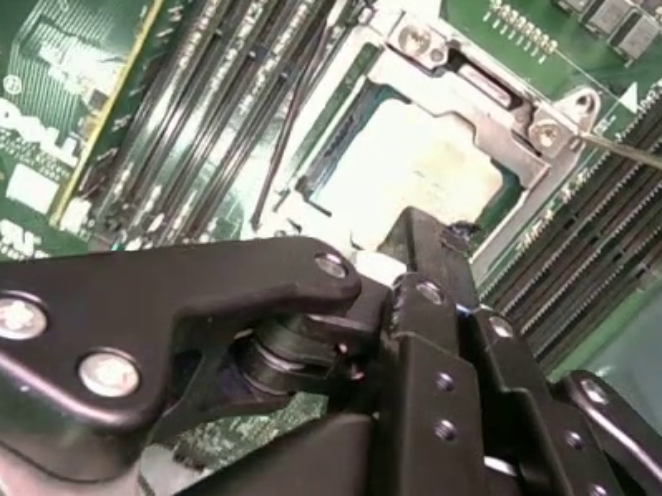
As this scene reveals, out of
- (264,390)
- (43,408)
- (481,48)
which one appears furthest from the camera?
(481,48)

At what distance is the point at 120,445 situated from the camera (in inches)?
2.63

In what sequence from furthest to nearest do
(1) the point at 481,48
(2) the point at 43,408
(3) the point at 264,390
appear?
(1) the point at 481,48, (3) the point at 264,390, (2) the point at 43,408

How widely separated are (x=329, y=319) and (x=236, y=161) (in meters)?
0.100

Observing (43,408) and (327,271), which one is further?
(327,271)

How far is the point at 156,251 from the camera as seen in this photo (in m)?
0.093

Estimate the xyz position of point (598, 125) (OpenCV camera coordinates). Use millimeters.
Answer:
(78, -36, 187)

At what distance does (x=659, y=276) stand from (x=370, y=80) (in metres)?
0.113

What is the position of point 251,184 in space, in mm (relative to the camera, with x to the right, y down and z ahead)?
(-24, -19, 202)

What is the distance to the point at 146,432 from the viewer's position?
0.227ft

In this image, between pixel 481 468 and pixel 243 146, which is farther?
pixel 243 146

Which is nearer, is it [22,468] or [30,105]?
[22,468]

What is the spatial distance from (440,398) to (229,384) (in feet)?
0.119

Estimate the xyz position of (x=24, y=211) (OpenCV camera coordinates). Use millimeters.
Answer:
(-96, -11, 214)

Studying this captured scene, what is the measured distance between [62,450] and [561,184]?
167 millimetres

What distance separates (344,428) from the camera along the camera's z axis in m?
0.083

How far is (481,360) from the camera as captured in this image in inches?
4.48

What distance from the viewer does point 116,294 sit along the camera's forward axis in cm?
8.1

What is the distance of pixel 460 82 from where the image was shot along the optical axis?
0.587 feet

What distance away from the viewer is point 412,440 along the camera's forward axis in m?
0.076

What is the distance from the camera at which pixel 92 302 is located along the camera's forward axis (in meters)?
0.078

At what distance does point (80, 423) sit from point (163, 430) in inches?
1.22

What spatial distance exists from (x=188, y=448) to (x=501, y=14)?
189mm
